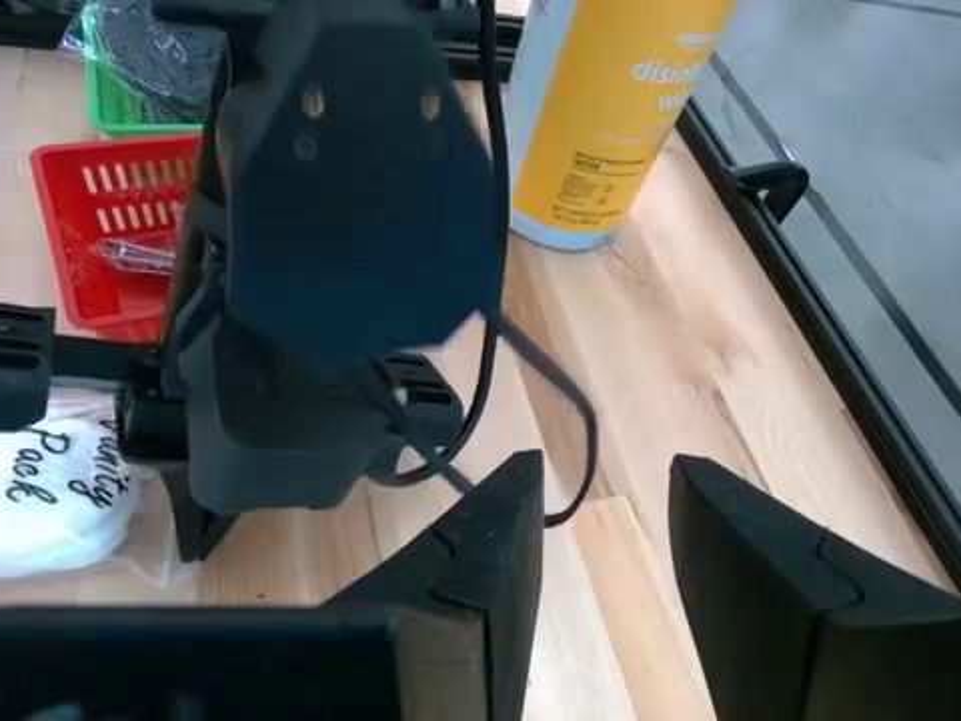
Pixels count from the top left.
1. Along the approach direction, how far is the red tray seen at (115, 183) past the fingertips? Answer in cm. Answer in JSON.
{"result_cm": 25.1}
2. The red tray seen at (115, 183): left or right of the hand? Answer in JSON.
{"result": "left"}
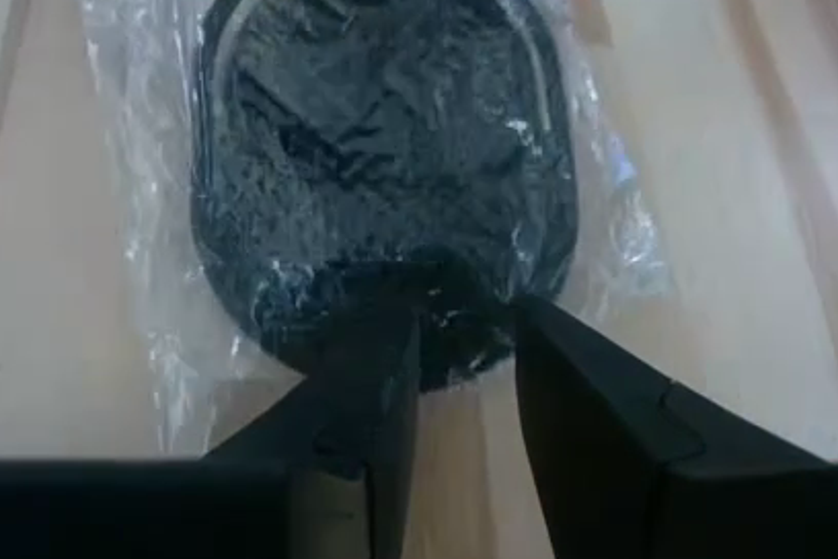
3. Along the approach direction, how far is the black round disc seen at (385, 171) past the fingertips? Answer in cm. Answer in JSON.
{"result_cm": 2.4}
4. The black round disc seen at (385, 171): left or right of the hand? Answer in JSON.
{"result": "left"}
